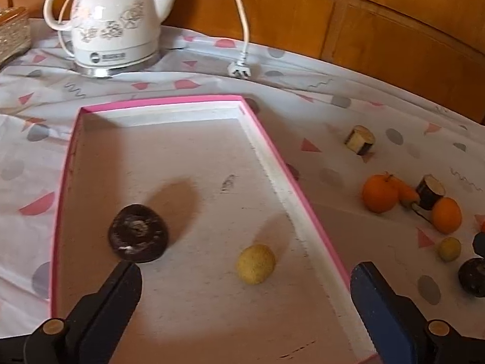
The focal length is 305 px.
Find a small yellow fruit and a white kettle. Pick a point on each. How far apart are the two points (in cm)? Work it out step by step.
Small yellow fruit: at (257, 264), depth ≈ 19.8 cm
White kettle: at (115, 18), depth ≈ 35.8 cm
Offset in the image plane ≈ 34.3 cm
Depth offset = 35.8 − 19.8 = 16.0 cm
Distance = √(offset in the image plane² + depth offset²) = √(34.3² + 16.0²) = 37.8 cm
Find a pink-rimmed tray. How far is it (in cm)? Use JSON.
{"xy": [287, 177], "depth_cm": 25.7}
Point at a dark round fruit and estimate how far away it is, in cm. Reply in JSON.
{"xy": [138, 234], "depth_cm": 19.8}
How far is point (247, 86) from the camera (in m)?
0.39
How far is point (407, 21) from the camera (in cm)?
42.8
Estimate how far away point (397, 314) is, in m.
0.07
